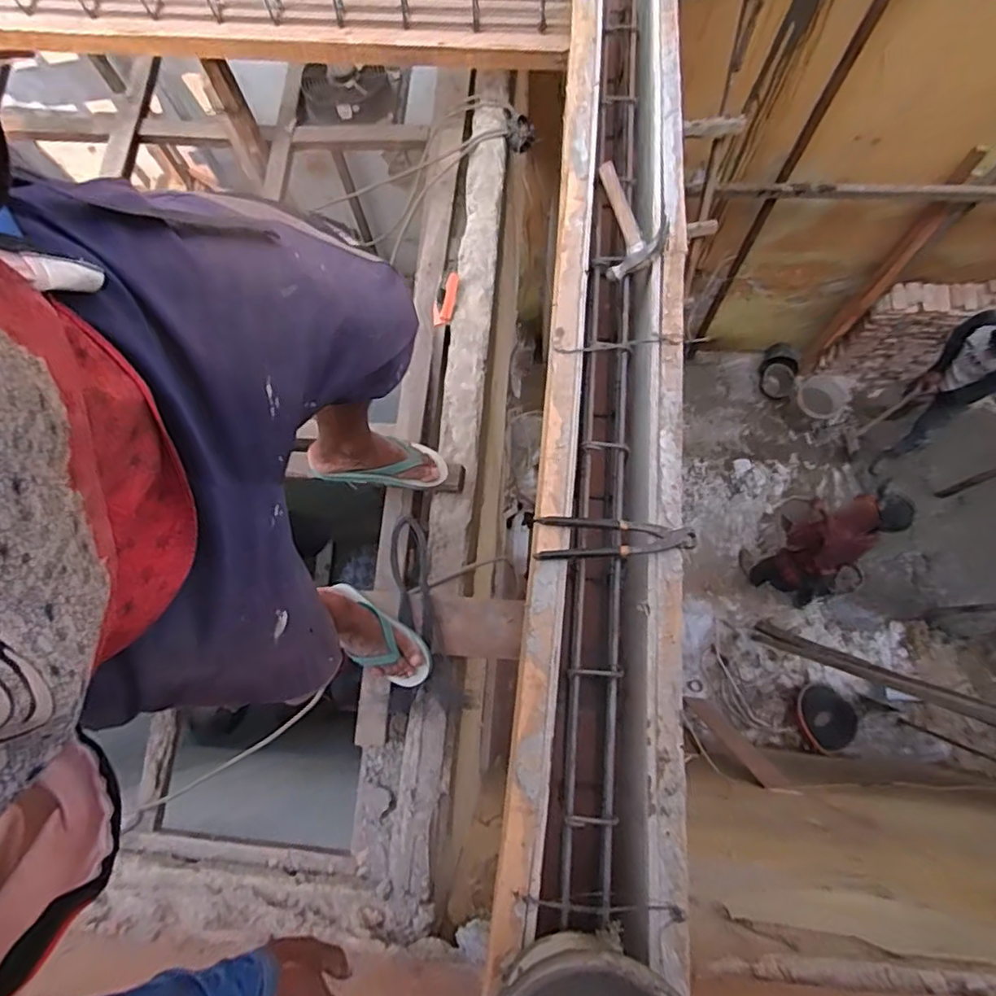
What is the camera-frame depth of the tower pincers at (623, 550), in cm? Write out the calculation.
Opposite edges: (545, 527), (685, 527)
True span across the view: about 19.3 cm
Apparent span = 685 - 545 = 140 px
Focal length: about 600 px
Distance from the camera = focal length * true span / apparent span = 600 * 19.3 / 140 = 82.7 cm
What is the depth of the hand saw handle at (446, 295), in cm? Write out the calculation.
Opposite edges: (453, 270), (438, 327)
True span across the view: about 14.5 cm
Apparent span = sqrt((453 - 438)^2 + (327 - 270)^2) = 59 px
Distance from the camera = focal length * true span / apparent span = 600 * 14.5 / 59 = 147.5 cm
